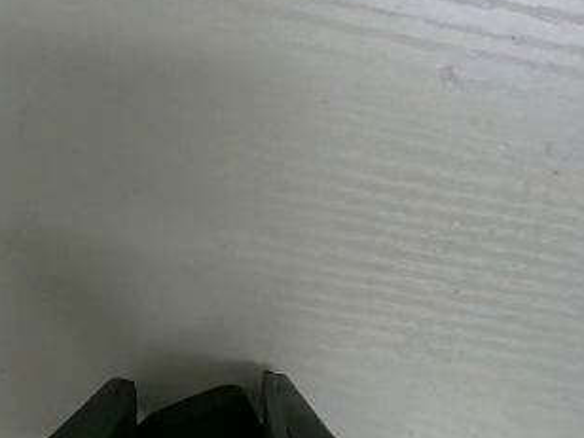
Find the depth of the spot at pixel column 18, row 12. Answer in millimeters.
roughly 132 mm
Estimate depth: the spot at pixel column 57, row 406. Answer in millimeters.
roughly 147 mm
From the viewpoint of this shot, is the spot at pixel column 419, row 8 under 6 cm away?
no
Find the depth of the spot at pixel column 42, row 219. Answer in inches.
roughly 5.5 in
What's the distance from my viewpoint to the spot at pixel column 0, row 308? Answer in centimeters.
roughly 14.2 cm
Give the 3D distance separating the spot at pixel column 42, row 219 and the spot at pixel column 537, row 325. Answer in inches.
roughly 3.9 in
